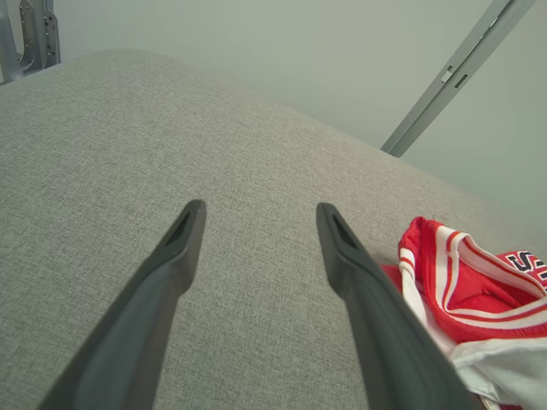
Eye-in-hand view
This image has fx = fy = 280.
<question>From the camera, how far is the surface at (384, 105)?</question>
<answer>~70 centimetres</answer>
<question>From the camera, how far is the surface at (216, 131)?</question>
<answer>~30 centimetres</answer>
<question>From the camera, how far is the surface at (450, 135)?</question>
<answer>~73 centimetres</answer>
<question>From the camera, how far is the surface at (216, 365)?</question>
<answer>~16 centimetres</answer>
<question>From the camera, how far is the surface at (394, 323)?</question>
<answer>~7 centimetres</answer>
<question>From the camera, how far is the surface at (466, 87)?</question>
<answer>~65 centimetres</answer>
